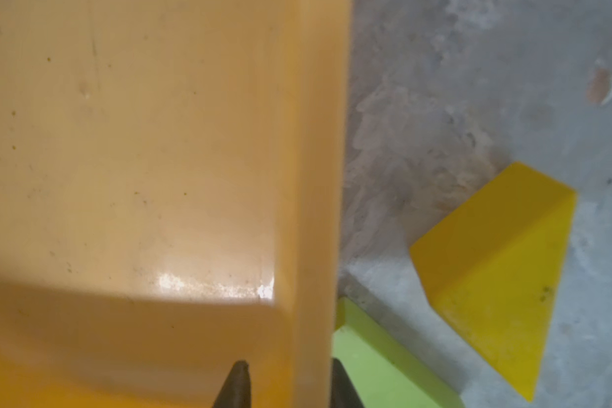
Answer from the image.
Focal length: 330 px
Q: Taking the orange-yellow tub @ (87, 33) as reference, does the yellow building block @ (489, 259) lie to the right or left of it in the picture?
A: Right.
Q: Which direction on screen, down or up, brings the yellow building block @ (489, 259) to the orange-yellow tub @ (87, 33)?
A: Up.
